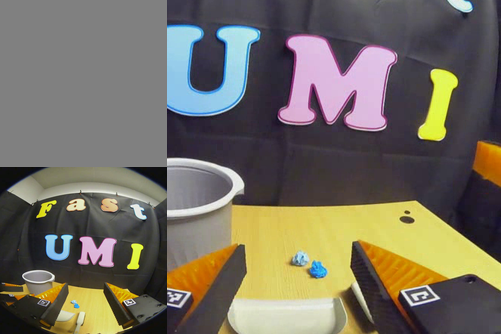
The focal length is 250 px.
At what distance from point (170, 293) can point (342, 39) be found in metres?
0.597

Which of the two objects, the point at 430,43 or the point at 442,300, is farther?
the point at 430,43

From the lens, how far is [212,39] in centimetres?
41.9

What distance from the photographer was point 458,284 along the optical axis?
0.254ft

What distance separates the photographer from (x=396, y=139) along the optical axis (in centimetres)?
67.0

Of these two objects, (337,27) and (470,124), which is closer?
(337,27)

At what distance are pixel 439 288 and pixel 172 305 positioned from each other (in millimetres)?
97

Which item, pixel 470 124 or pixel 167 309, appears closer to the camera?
pixel 167 309

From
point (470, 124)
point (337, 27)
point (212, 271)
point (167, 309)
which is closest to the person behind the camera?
point (167, 309)

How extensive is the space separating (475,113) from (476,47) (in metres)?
0.246

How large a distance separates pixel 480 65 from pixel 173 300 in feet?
2.847

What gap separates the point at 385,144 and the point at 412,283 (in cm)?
59.8

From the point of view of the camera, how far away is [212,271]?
0.325ft

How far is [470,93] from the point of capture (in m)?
0.654

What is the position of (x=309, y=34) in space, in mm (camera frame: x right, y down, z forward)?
(-46, -345, 477)

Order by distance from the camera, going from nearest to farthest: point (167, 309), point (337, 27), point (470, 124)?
point (167, 309) < point (337, 27) < point (470, 124)

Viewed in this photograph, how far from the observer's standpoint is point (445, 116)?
2.205ft

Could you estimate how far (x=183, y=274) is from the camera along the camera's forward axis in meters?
0.090

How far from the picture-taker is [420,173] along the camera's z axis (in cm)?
74.1

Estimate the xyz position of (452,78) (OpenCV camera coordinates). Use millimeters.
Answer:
(373, -288, 626)

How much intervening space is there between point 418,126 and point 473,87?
25.6 cm

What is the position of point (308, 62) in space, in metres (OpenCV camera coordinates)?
(-0.052, -0.273, 0.508)

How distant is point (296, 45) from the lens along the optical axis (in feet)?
1.580
